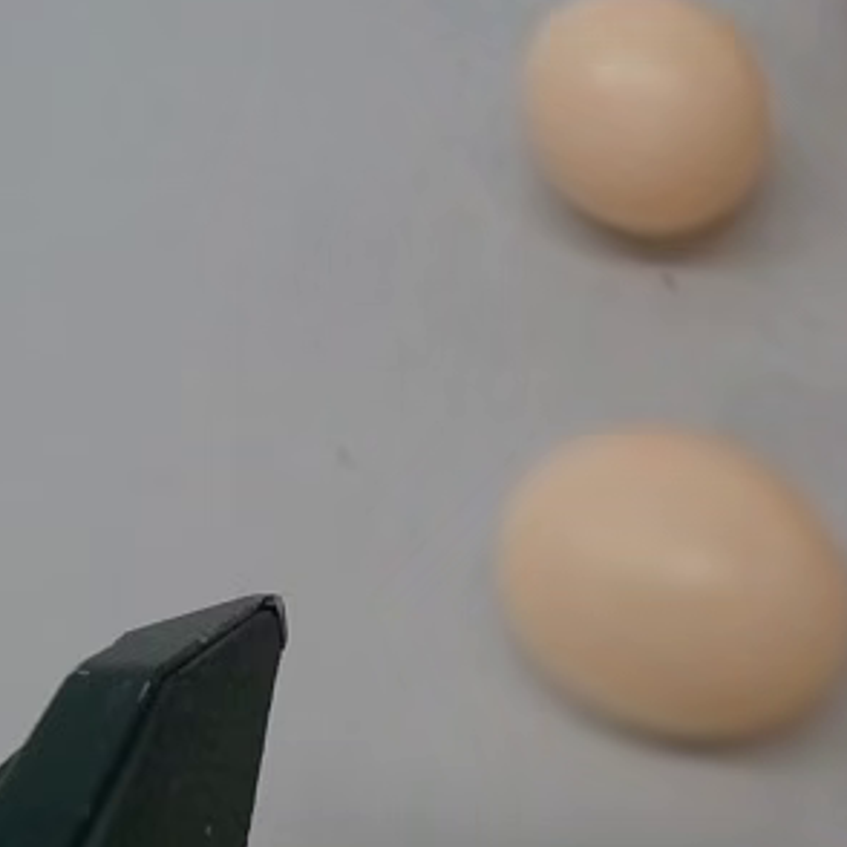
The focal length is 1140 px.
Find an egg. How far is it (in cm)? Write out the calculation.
Pixel: (675, 586)
Edges: (677, 430), (677, 738)
Apparent size = 738 − 430 = 308 px
Real size ≈ 4.1 cm
Depth = focal length × real size ÷ apparent size = 1140 × 4.1 ÷ 308 = 15.2 cm
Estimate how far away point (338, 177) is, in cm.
22.6
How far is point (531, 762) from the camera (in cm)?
15.3
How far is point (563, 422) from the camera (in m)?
0.187
